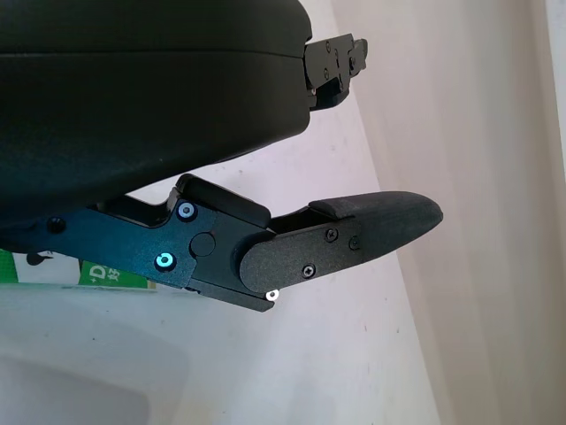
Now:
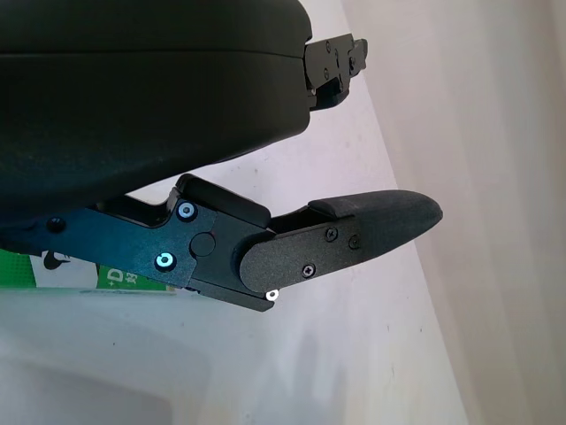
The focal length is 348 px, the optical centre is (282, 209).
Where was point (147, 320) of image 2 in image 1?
[128, 317]
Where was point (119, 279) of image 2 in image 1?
[102, 276]
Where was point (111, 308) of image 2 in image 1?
[92, 304]
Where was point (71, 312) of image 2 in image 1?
[50, 307]
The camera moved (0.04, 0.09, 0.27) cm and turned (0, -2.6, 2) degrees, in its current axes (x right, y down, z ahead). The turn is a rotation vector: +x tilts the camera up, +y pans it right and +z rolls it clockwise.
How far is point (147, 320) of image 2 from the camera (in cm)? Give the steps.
Match in image 1: (128, 317)
Lens distortion: small
With the camera's turn undone = (128, 317) rotated by (0, 2.6, -2) degrees = (150, 320)
Shift in x = 150 − 147 = 3 px, too small to triangulate
Depth by eye ≈ 17.8 cm
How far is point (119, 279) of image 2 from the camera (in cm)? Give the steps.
Match in image 1: (102, 276)
Lens distortion: small
With the camera's turn undone = (102, 276) rotated by (0, 2.6, -2) degrees = (124, 280)
Shift in x = 124 − 119 = 5 px, too small to triangulate
Depth by eye ≈ 15.3 cm
